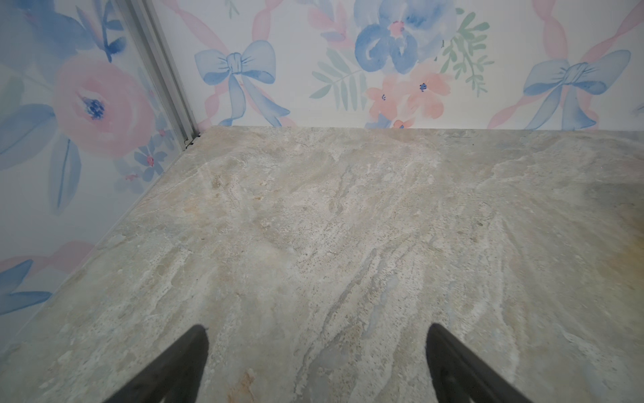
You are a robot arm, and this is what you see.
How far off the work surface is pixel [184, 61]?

~10.3 centimetres

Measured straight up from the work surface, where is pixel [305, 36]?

~13.2 centimetres

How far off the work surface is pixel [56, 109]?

~10.1 centimetres

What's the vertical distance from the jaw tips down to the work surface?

~8.8 centimetres

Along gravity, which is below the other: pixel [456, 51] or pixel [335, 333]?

pixel [335, 333]

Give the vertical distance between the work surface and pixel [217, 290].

~0.0 centimetres

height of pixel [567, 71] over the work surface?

~7.6 centimetres

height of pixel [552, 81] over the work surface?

~6.2 centimetres

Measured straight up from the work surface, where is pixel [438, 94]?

~4.5 centimetres

